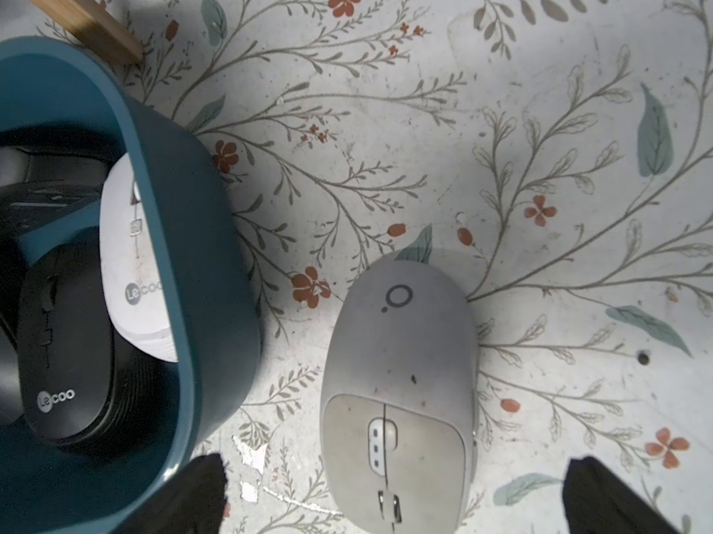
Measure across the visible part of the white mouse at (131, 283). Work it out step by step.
Physical size ≈ 7.8 cm
Edges: (108, 175), (146, 353)
Size in the image = sqrt((146 - 108)^2 + (353 - 175)^2) = 182 px
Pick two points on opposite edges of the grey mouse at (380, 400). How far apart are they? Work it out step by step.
Physical size ≈ 6.0 cm
Edges: (321, 399), (475, 402)
Size in the image = sqrt((475 - 321)^2 + (402 - 399)^2) = 154 px
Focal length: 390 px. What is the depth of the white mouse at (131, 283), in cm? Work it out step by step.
Depth = focal length * physical size / size in the image = 390 * 7.8 / 182 = 16.7 cm
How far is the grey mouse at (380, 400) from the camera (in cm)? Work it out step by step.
Depth = focal length * physical size / size in the image = 390 * 6.0 / 154 = 15.2 cm
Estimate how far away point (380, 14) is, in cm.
17.9
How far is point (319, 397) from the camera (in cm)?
18.7
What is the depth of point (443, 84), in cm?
17.4
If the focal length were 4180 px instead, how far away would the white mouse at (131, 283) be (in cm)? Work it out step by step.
Depth = focal length * physical size / size in the image = 4180 * 7.8 / 182 = 179.1 cm
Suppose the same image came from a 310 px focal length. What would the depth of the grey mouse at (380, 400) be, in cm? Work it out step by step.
Depth = focal length * physical size / size in the image = 310 * 6.0 / 154 = 12.1 cm
